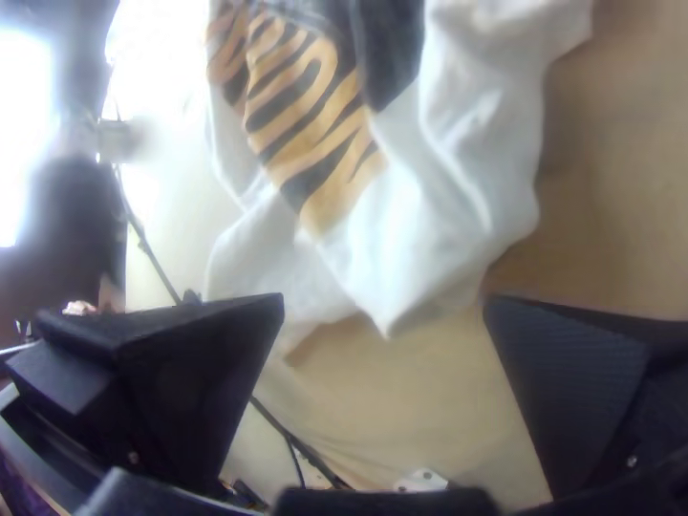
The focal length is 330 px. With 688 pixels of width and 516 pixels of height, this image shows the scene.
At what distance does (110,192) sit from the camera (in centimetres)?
52.4

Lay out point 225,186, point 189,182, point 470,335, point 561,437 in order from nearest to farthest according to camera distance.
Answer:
1. point 561,437
2. point 470,335
3. point 225,186
4. point 189,182

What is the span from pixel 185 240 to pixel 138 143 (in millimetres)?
221

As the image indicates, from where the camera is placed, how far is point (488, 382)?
0.189m

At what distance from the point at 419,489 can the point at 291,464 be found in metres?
0.174

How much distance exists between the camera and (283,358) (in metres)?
0.295

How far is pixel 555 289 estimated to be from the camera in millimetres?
156

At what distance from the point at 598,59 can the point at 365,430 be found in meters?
0.319

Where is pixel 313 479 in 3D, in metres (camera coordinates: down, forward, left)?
(0.262, 0.323, 0.044)

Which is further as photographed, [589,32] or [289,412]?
[289,412]

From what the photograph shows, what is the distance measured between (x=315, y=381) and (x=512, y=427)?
0.545 feet

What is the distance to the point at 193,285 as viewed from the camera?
36.8cm

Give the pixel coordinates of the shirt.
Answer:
(386,277)

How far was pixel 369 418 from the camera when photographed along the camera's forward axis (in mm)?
251

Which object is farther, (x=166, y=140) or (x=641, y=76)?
(x=166, y=140)

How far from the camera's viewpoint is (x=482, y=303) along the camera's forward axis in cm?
18.3

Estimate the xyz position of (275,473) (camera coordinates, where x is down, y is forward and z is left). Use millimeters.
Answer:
(299, 376, 103)

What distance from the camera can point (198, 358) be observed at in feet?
0.224
